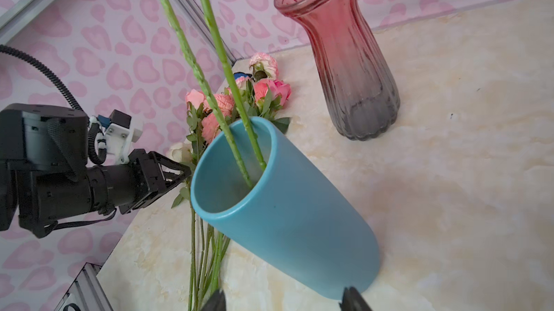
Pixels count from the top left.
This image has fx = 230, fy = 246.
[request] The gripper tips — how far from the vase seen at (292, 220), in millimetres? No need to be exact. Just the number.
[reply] 57
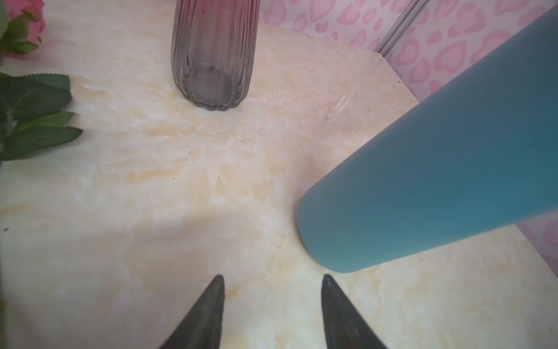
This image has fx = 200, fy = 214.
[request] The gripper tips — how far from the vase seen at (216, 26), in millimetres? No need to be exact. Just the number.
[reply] 218
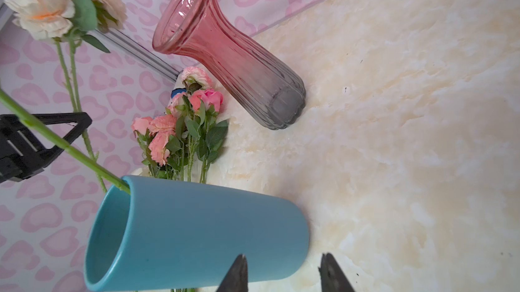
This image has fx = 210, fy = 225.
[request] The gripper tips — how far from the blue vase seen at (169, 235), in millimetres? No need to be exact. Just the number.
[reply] 92
